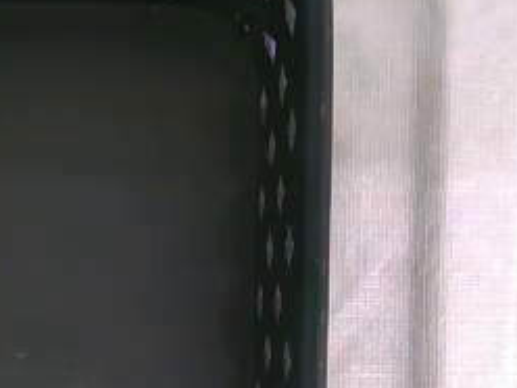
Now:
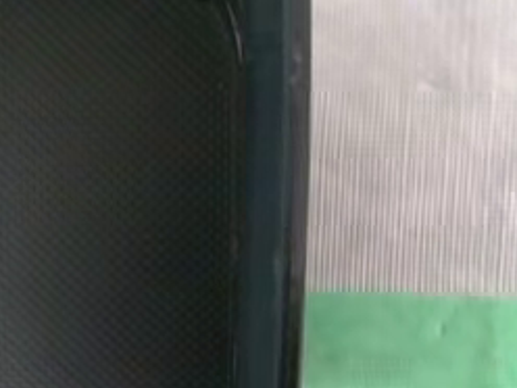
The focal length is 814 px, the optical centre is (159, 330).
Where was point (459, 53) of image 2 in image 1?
out of view
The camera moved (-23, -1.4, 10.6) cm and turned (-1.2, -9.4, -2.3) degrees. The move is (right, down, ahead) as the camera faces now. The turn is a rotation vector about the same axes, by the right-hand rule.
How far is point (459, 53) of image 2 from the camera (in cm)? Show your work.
Match in image 1: out of view, so can't triangulate
Depth: about 13.7 cm
